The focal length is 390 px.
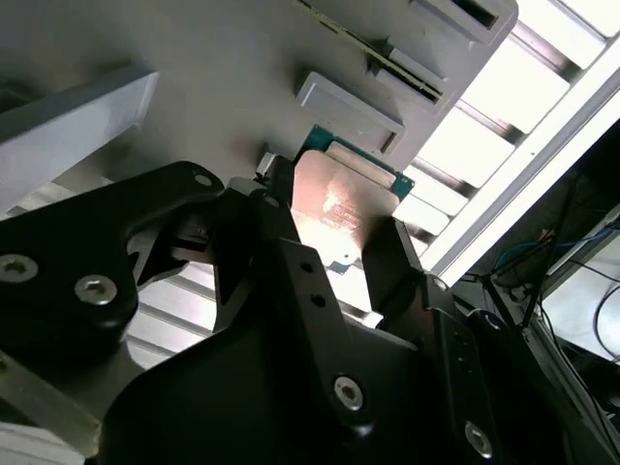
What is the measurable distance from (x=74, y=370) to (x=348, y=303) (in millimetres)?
238

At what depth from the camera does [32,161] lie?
12.2 centimetres

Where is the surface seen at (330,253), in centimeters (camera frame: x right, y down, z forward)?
(0.9, 0.9, 15.7)

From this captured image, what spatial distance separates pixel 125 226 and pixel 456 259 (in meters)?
0.230

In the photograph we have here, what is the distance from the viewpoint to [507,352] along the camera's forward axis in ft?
0.326

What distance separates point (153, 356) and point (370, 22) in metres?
0.295

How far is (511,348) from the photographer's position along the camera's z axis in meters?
0.102

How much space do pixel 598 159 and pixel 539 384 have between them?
3.877 feet

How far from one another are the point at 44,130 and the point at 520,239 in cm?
135.3

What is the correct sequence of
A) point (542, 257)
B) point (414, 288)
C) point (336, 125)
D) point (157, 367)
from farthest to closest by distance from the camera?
1. point (542, 257)
2. point (336, 125)
3. point (414, 288)
4. point (157, 367)

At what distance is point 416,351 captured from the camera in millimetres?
89

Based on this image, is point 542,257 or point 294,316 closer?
point 294,316

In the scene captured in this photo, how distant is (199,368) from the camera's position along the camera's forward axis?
0.206 feet

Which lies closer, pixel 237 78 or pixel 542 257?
pixel 237 78

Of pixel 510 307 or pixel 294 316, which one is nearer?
pixel 294 316

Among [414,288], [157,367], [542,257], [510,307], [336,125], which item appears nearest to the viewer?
[157,367]

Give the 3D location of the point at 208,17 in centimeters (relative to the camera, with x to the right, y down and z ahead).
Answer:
(-4.8, -10.2, 18.3)

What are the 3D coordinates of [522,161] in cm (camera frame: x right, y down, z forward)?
(12.6, -4.1, 22.3)

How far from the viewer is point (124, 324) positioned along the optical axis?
0.063 m

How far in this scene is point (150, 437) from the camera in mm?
51

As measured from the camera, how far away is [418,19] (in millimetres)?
180

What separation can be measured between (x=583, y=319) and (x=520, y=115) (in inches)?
52.07

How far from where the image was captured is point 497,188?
0.766 ft
